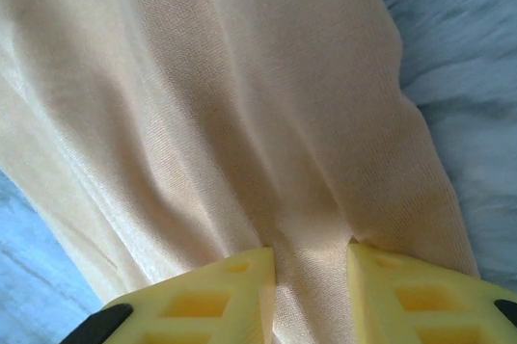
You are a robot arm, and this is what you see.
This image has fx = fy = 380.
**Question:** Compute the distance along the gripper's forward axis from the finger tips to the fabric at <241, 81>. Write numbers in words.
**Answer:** one centimetre

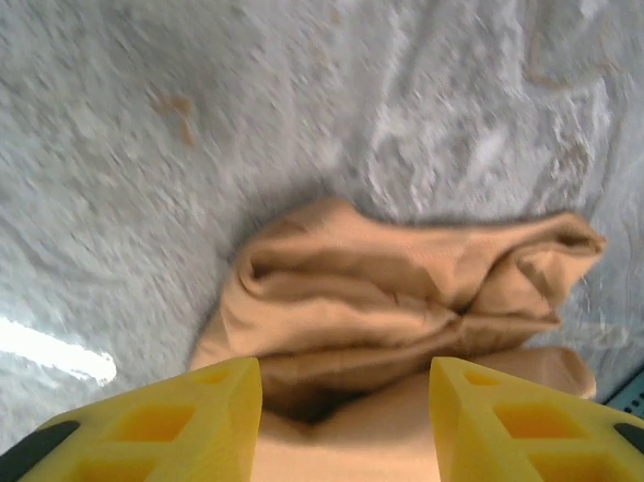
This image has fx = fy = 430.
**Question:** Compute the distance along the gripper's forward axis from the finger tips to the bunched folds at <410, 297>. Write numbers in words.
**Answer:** eight centimetres

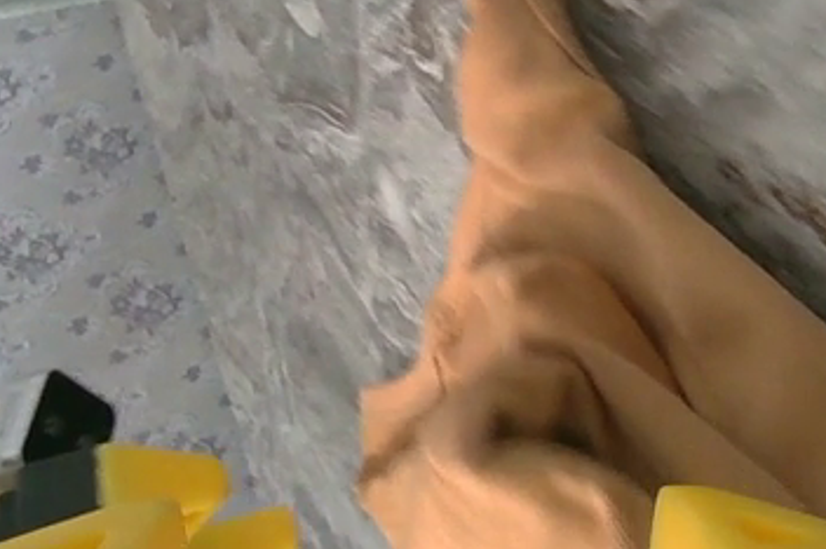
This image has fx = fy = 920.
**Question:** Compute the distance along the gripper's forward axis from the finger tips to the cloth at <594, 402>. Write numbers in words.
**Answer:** four centimetres

